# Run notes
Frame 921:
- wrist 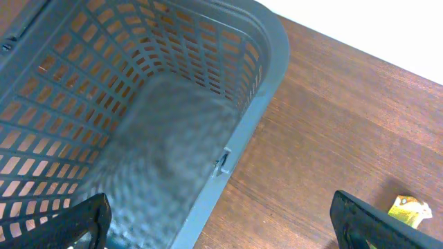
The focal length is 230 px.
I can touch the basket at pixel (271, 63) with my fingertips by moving 0.04 m to the right, 0.03 m up and 0.14 m forward.
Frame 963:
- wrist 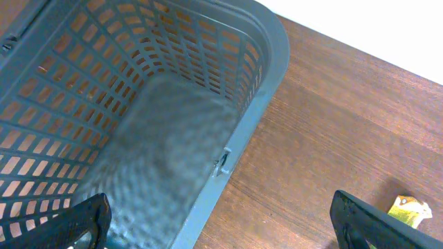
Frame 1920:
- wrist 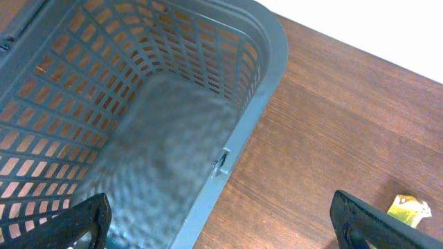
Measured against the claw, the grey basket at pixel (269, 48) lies right.
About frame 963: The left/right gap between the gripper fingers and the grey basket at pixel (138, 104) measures 0.19 m to the left.
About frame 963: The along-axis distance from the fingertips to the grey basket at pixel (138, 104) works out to 0.40 m.
